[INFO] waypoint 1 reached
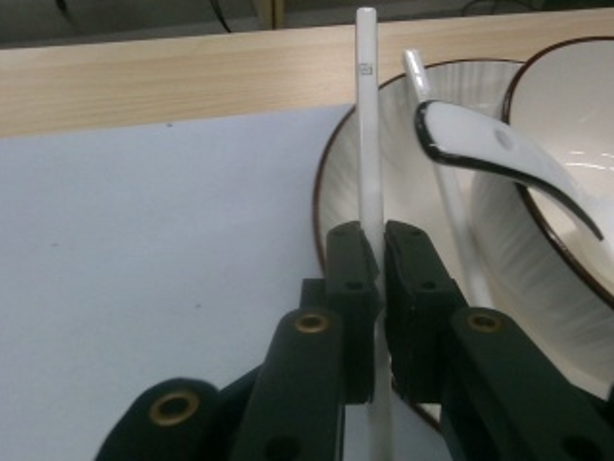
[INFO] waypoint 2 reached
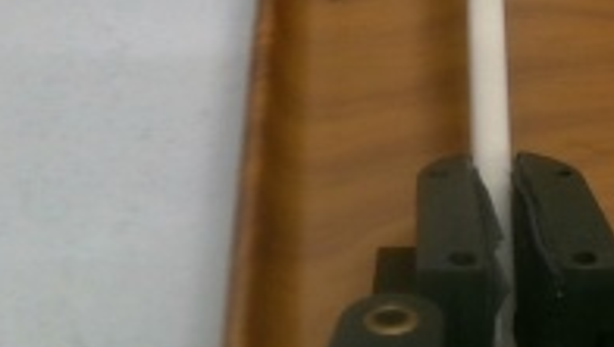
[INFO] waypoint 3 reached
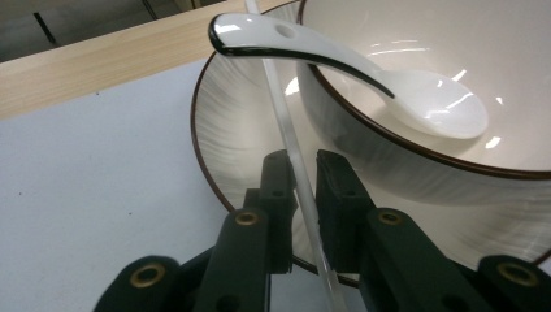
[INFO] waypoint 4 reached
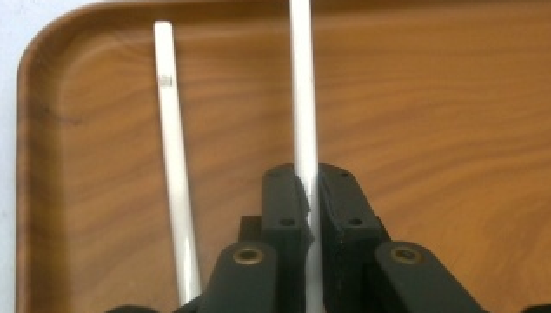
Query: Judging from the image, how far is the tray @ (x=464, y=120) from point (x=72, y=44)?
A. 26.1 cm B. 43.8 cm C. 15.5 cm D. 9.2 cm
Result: C
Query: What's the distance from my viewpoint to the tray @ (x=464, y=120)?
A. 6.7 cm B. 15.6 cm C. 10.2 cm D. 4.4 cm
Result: B
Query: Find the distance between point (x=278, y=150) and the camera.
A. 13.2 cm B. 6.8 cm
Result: A
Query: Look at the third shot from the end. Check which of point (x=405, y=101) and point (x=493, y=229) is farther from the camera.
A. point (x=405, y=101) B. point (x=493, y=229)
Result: A
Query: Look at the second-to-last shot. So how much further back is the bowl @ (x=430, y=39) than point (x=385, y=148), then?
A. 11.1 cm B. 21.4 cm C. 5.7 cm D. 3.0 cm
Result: C
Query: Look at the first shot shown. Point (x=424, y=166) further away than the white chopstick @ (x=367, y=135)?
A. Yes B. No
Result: A
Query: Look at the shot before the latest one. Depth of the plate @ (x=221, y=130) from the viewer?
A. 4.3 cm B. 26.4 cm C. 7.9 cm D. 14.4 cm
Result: D
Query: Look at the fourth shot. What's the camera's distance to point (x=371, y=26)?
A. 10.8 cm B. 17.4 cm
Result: B
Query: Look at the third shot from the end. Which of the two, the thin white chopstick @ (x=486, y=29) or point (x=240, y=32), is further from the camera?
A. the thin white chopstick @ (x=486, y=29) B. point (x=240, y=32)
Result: B
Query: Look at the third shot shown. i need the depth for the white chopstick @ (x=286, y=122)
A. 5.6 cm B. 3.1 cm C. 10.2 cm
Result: C
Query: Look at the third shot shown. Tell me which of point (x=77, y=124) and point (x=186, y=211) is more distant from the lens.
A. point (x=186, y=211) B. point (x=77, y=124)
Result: B
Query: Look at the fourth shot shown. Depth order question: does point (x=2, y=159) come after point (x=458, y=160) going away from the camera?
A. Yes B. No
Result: B
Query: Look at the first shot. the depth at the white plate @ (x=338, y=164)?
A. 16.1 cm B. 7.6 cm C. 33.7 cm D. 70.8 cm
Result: A
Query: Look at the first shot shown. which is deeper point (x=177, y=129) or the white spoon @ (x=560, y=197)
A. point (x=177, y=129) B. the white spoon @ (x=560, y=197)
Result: A
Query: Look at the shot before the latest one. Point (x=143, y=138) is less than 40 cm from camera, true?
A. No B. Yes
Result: B
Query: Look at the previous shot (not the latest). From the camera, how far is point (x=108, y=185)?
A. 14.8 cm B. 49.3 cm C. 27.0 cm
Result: A
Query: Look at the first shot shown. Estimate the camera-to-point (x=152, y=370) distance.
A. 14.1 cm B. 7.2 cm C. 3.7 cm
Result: A
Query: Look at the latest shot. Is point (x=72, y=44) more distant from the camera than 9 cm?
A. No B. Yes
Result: B
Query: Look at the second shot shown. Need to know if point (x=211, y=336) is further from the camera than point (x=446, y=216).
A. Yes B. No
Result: A
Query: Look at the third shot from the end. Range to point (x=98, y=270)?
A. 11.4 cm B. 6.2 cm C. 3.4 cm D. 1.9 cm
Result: A
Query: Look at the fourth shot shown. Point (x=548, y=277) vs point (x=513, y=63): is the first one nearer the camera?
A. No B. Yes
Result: B
